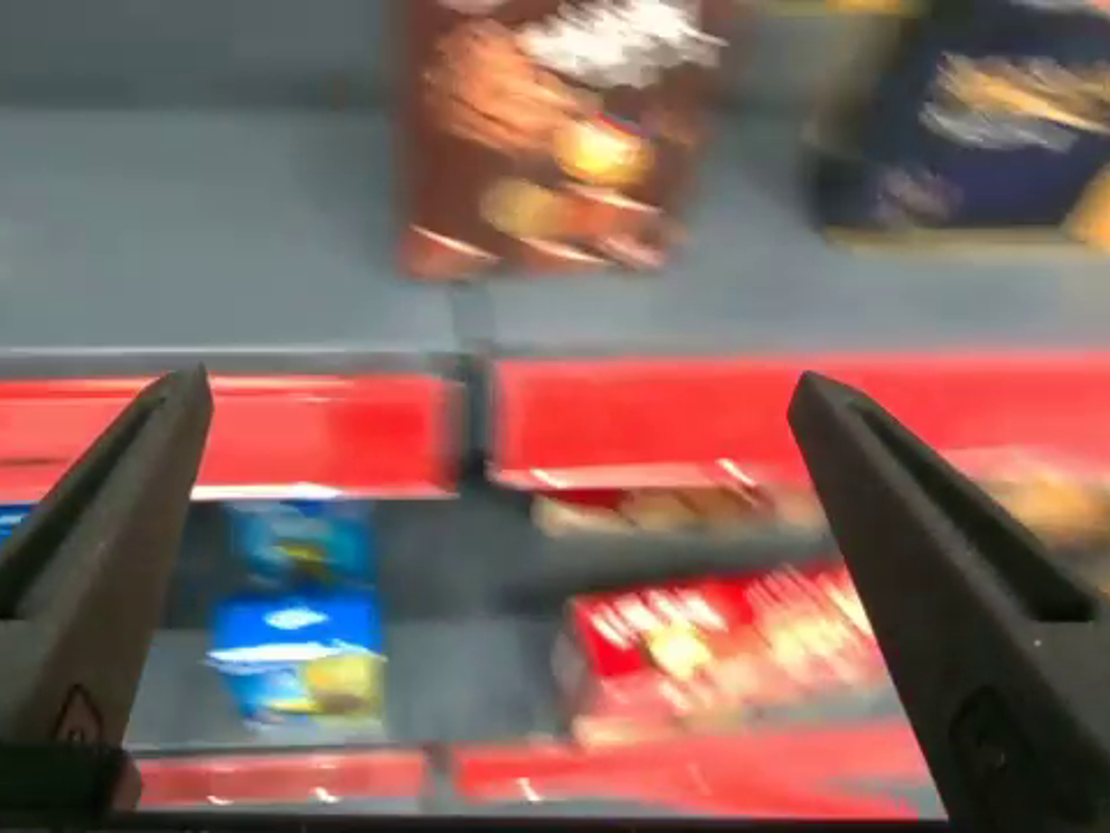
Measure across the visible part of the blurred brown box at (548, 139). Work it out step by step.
Physical span ≈ 9.5 cm
Endpoints: (401, 139), (701, 139)
Apparent span = 701 - 401 = 300 px
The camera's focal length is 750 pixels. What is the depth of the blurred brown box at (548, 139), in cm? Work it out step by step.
Distance = focal length × physical span / apparent span = 750 × 9.5 / 300 = 23.8 cm
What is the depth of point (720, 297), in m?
0.27
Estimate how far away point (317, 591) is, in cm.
50.4
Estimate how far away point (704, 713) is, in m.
0.57
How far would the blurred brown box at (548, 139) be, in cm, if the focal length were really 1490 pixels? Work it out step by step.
Distance = focal length × physical span / apparent span = 1490 × 9.5 / 300 = 47.2 cm
